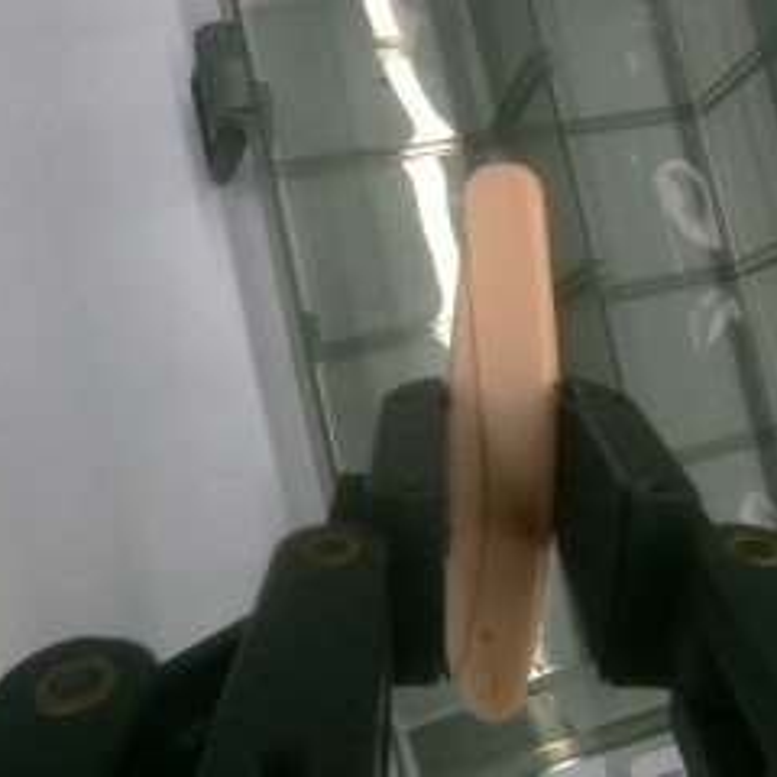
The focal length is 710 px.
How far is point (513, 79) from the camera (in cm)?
17.2
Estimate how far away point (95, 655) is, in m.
0.06
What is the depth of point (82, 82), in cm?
17.5
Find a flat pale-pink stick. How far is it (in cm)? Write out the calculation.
Position in the image: (496, 425)
Endpoints: (498, 720), (507, 163)
Apparent span = sqrt((507 - 498)^2 + (720 - 163)^2) = 557 px
Real span: about 7.1 cm
Depth = focal length * real span / apparent span = 710 * 7.1 / 557 = 9.1 cm
